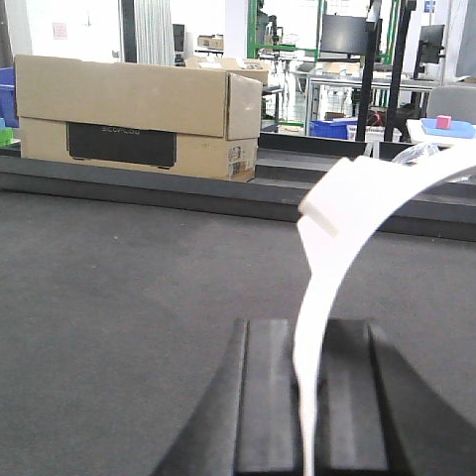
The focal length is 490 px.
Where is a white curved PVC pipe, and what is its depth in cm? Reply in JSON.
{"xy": [360, 192], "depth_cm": 12.4}
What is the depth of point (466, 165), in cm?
11.3
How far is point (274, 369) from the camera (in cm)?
8.9
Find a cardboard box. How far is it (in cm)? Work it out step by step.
Pixel: (149, 118)
Endpoints: (130, 169), (140, 64)
Size in pixels = sqrt((140 - 130)^2 + (169 - 64)^2) = 105 px
True size ≈ 22.0 cm
Distance from the camera = focal length * true size / size in pixels = 490 * 22.0 / 105 = 102.7 cm
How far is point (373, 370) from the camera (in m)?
0.09
